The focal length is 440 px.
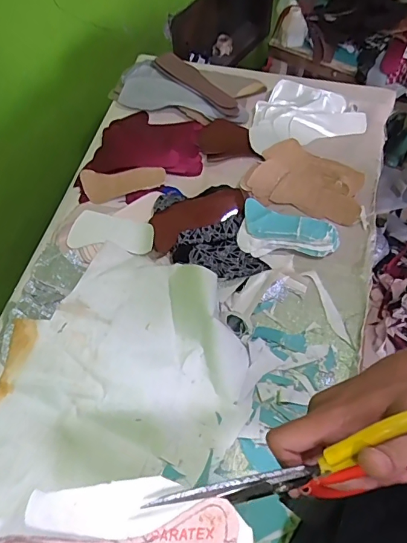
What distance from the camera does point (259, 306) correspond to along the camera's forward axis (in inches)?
29.70

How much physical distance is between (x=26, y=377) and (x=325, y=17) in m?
1.254

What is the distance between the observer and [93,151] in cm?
91.2

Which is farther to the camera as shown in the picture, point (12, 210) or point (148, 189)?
point (12, 210)

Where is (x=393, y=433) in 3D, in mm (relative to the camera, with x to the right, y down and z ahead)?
(109, 93, 251)

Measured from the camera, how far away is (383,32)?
1.195m

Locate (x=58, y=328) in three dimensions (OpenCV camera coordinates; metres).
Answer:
(-0.232, 0.090, 0.698)

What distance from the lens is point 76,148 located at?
1398 mm

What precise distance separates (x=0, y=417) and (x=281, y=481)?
541 mm

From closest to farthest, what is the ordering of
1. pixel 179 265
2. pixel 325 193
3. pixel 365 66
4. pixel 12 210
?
pixel 179 265, pixel 325 193, pixel 365 66, pixel 12 210

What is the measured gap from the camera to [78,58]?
3.833ft

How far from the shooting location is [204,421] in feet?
2.147

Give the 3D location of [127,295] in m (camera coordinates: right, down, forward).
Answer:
(-0.132, 0.041, 0.755)

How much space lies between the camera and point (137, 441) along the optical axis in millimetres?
639

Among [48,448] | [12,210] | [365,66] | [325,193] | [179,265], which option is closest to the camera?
[48,448]

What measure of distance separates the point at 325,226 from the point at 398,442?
0.584m

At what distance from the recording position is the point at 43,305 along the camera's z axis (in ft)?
2.409

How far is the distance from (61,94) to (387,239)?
1267 mm

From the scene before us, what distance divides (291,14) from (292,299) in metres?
0.854

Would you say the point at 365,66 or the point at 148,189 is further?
the point at 365,66

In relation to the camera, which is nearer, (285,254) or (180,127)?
(285,254)

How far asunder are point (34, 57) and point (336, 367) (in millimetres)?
1069

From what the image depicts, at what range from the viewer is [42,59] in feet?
3.787
